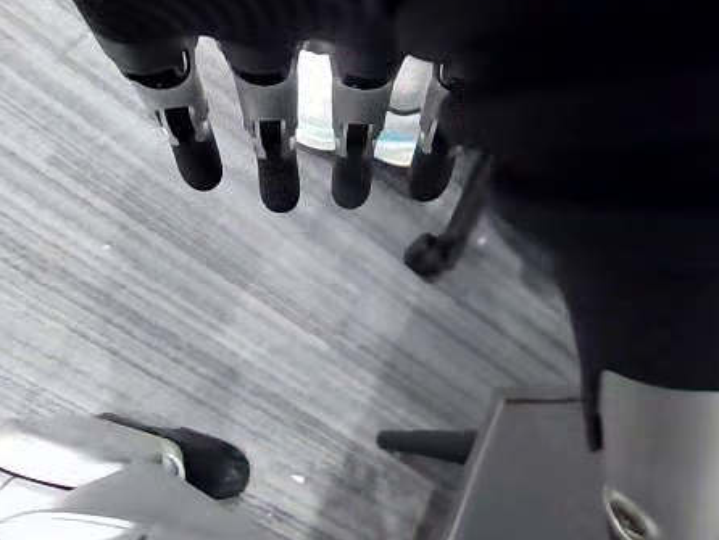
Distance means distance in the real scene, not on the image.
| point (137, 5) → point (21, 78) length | 62 cm |
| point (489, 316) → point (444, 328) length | 9 cm |
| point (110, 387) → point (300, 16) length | 56 cm |
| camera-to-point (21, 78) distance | 56 cm |
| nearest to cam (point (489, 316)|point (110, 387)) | point (110, 387) |
